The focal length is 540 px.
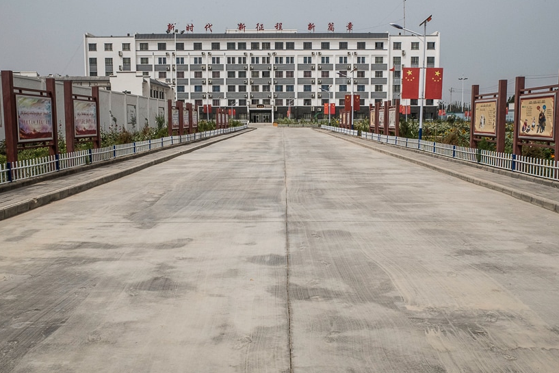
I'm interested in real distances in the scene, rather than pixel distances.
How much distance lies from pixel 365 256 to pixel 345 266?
2.01 feet

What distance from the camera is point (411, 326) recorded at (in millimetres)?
4793

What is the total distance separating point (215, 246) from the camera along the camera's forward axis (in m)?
7.86

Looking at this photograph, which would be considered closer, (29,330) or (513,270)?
(29,330)

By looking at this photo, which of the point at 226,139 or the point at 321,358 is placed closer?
the point at 321,358

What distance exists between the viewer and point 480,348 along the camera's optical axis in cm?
434

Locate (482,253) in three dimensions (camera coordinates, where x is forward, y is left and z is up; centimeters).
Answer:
(743, -277, -92)

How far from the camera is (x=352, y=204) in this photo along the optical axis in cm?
1167

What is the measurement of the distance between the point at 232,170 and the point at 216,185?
466 centimetres

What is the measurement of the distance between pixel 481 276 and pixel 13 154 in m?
12.4

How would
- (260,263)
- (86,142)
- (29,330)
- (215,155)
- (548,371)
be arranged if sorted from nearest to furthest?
(548,371) → (29,330) → (260,263) → (86,142) → (215,155)

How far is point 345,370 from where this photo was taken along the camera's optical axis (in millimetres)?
3954

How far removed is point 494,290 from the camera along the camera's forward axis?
5.80 meters

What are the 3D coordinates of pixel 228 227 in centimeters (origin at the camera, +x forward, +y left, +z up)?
(924, 87, -70)

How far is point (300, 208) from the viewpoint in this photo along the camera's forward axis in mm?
11257

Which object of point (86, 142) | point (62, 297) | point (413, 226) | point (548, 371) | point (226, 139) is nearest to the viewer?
point (548, 371)

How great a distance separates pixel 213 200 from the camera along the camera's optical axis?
1227cm

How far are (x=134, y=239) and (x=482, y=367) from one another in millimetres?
5698

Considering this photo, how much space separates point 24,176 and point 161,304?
1091 centimetres

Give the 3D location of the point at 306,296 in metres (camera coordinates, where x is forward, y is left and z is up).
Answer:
(5.60, -0.28, -1.13)

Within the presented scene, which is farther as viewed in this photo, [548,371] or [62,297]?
[62,297]

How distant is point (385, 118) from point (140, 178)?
2445 centimetres

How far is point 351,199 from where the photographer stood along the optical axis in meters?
12.5
